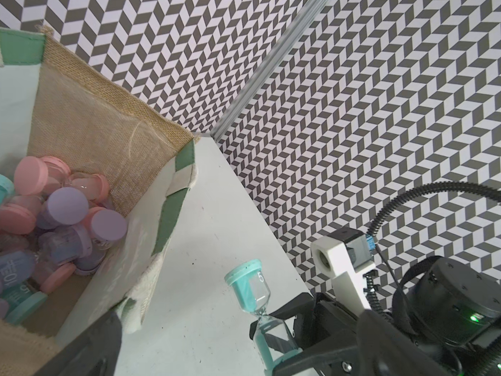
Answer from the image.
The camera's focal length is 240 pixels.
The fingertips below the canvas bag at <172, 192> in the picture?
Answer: Yes.
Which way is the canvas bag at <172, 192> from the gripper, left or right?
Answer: Left.
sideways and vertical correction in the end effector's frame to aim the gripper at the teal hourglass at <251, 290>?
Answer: Right 3 cm and down 13 cm.
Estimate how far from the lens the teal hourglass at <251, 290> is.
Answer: 26 cm.
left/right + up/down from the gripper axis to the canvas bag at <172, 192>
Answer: Left 5 cm and down 5 cm.
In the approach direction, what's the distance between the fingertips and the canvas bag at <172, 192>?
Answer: 17 cm.
